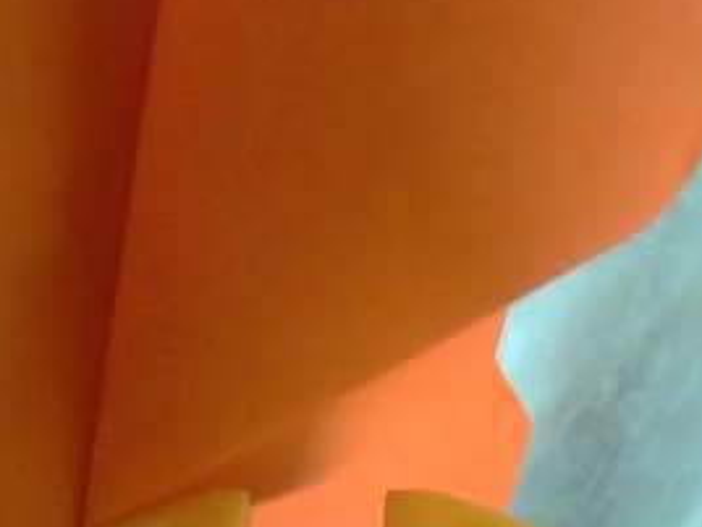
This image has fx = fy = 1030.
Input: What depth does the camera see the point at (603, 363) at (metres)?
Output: 0.159 m
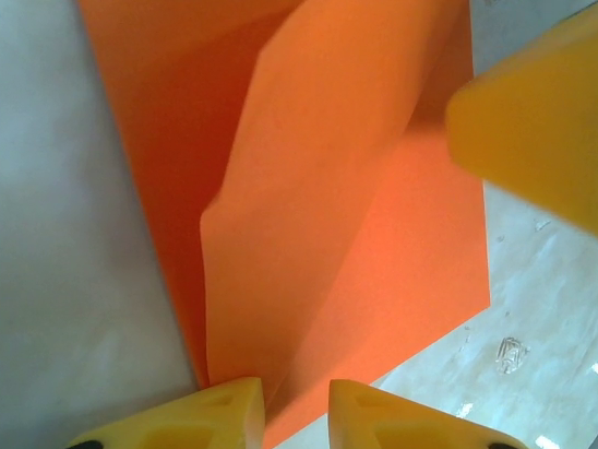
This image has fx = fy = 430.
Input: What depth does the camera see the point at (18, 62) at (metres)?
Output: 0.062 m
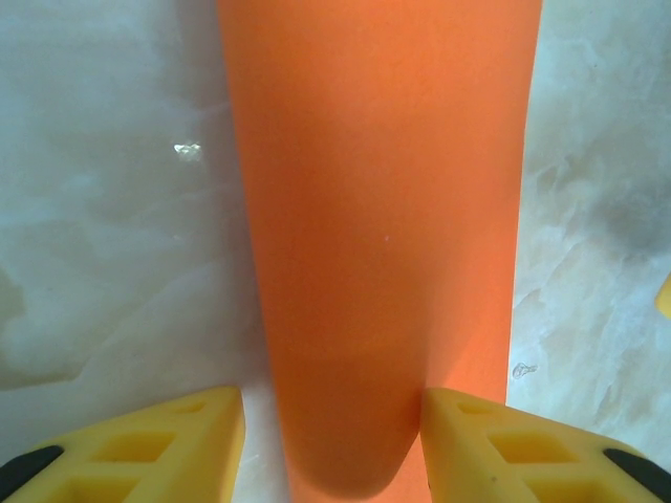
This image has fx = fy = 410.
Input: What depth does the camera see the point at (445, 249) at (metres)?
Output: 0.106 m
